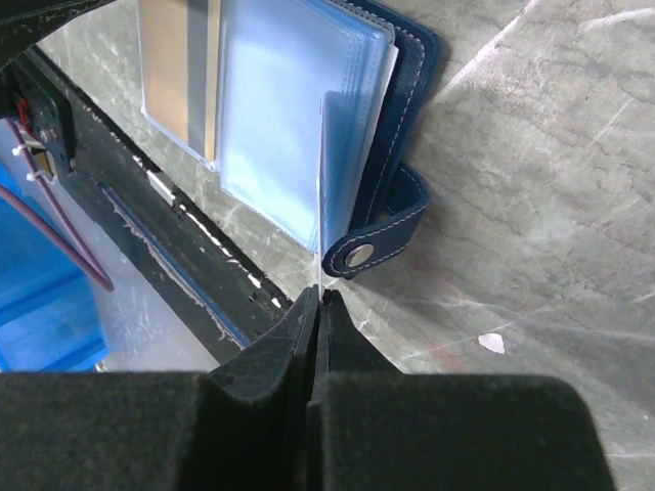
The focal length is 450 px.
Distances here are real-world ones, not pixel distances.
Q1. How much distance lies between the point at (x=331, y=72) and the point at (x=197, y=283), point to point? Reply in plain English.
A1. Taking depth into account, the point at (x=331, y=72) and the point at (x=197, y=283) are 211 mm apart.

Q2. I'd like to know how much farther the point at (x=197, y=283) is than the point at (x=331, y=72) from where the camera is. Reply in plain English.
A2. The point at (x=197, y=283) is more remote from the camera than the point at (x=331, y=72) by 172 mm.

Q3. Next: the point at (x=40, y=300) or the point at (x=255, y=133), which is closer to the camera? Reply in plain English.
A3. The point at (x=40, y=300) and the point at (x=255, y=133) differ in depth, and the closer of them is the point at (x=255, y=133).

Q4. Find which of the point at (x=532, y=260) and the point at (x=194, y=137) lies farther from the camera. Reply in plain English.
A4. Of the point at (x=532, y=260) and the point at (x=194, y=137), the one sitting further away is the point at (x=194, y=137).

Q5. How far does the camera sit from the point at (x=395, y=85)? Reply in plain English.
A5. Looking through the camera, the point at (x=395, y=85) is about 131 mm away.

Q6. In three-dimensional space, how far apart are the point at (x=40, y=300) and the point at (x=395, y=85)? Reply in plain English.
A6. The distance of the point at (x=40, y=300) from the point at (x=395, y=85) is about 480 mm.

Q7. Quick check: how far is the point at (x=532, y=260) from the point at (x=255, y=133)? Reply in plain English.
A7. Measured point to point, the point at (x=532, y=260) and the point at (x=255, y=133) are 114 mm apart.

